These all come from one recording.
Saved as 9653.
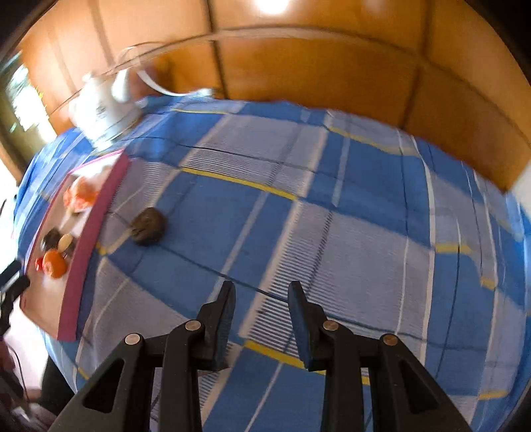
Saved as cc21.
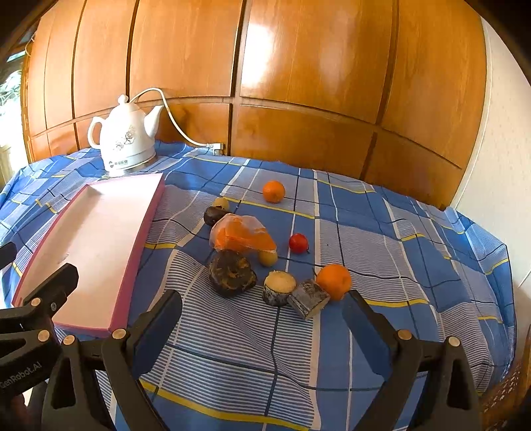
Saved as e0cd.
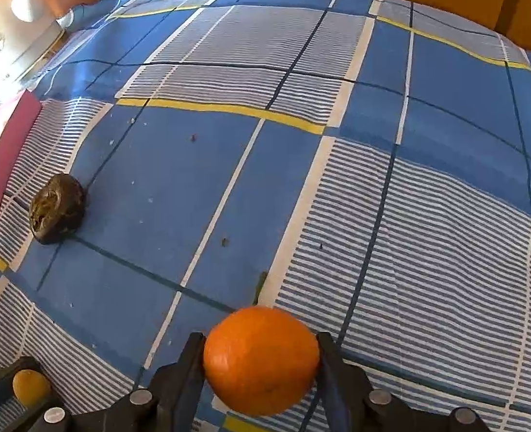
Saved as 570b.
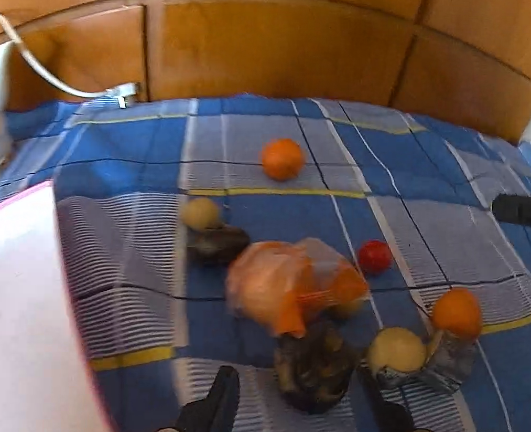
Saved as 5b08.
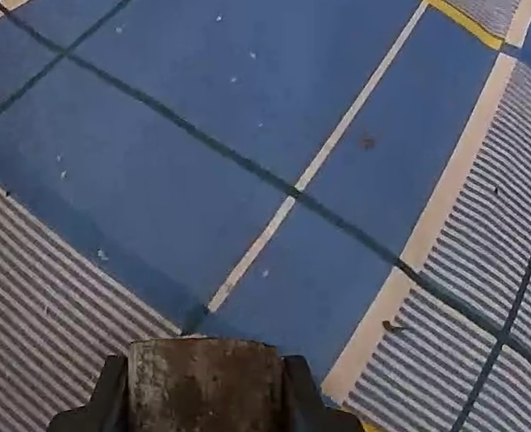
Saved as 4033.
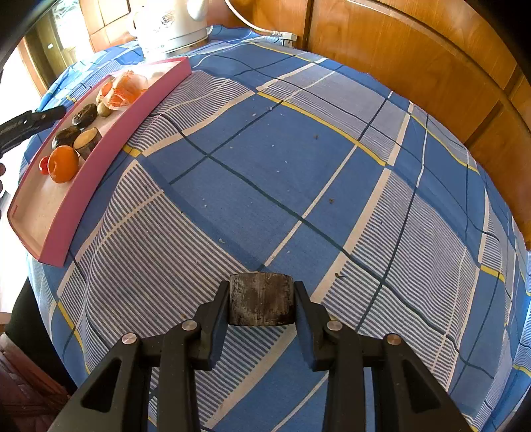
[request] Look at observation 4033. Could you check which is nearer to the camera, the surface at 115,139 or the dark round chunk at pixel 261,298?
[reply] the dark round chunk at pixel 261,298
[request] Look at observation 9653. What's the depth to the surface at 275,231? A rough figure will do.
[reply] 205 mm
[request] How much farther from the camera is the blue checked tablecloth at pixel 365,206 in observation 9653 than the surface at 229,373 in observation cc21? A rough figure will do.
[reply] 82 mm
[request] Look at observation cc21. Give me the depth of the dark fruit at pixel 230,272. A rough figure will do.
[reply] 202 mm
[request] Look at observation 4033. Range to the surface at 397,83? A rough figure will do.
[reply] 239 mm
